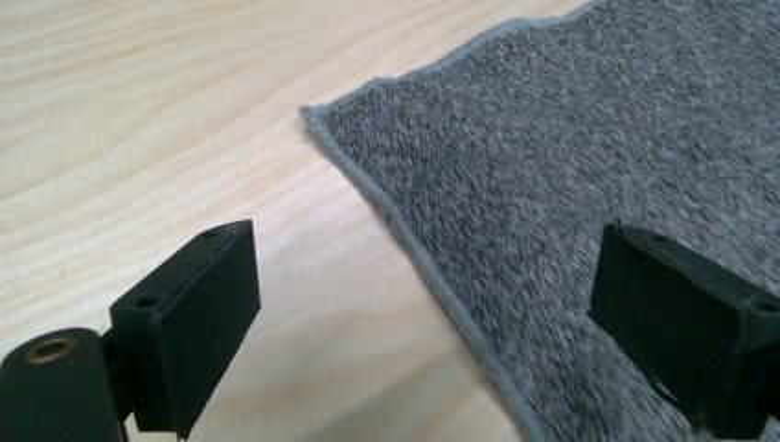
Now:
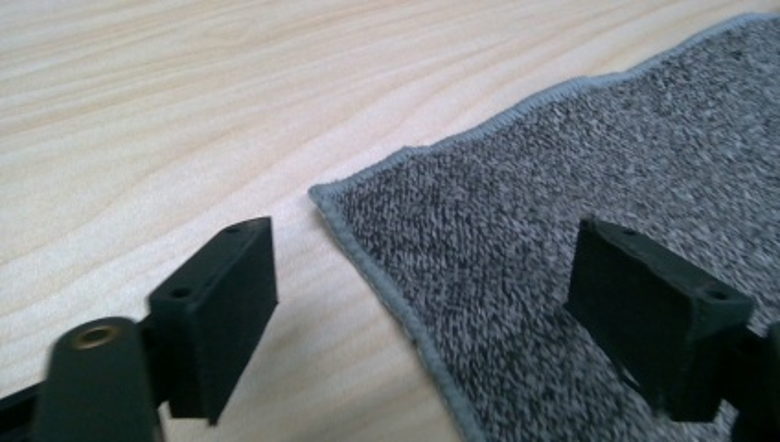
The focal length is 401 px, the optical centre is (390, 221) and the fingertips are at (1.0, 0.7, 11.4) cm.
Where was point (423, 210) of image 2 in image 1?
[392, 121]
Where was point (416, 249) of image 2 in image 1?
[388, 153]
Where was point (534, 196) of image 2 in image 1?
[482, 110]
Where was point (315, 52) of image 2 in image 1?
[299, 8]
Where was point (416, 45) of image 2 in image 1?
[385, 0]
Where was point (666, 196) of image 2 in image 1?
[592, 109]
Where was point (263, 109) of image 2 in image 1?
[258, 54]
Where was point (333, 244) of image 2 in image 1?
[322, 151]
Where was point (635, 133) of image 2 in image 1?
[568, 63]
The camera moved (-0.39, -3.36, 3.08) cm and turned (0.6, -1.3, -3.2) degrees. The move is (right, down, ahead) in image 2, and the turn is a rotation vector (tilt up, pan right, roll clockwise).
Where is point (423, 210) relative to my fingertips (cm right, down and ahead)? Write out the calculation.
In image 1: (392, 121)
Lens distortion: small
Without the rotation = (392, 121) rotated by (-0.6, 1.3, 3.2) degrees = (407, 126)
Parallax in y = 126 − 210 = -84 px
Pixels from centre = 126 − 221 = -95 px
Depth = (focal length × move down − pixels from centre × move ahead) ÷ parallax = (401 × (-3.36) − (-95) × 3.08) ÷ (-84) = (-1347.36 − (-292.6)) ÷ (-84) = -1054.76 ÷ (-84) = 12.6 cm
Right of the camera = (x − centre x) × depth ÷ focal length = (423 − 390) × 12.6 ÷ 401 = 1.0 cm
Down from the camera = (y − centre y) × depth ÷ focal length = (210 − 221) × 12.6 ÷ 401 = -0.3 cm
From the fingertips = (right, down, depth) − fingertips = (1.0, -0.3, 12.6) − (1.0, 0.7, 11.4) = (0.0, -1.0, 1.2) cm
Between the fingers? no
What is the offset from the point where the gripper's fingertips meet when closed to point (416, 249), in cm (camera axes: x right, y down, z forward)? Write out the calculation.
In image 1: (388, 153)
Lens distortion: small
Without the rotation = (388, 153) rotated by (-0.6, 1.3, 3.2) degrees = (401, 158)
Parallax in y = 158 − 249 = -91 px
Pixels from centre = 158 − 221 = -63 px
Depth = (focal length × move down − pixels from centre × move ahead) ÷ parallax = (401 × (-3.36) − (-63) × 3.08) ÷ (-91) = (-1347.36 − (-194.04)) ÷ (-91) = -1153.32 ÷ (-91) = 12.7 cm
Right of the camera = (x − centre x) × depth ÷ focal length = (416 − 390) × 12.7 ÷ 401 = 0.8 cm
Down from the camera = (y − centre y) × depth ÷ focal length = (249 − 221) × 12.7 ÷ 401 = 0.9 cm
From the fingertips = (right, down, depth) − fingertips = (0.8, 0.9, 12.7) − (1.0, 0.7, 11.4) = (-0.2, 0.2, 1.3) cm
Between the fingers? maybe
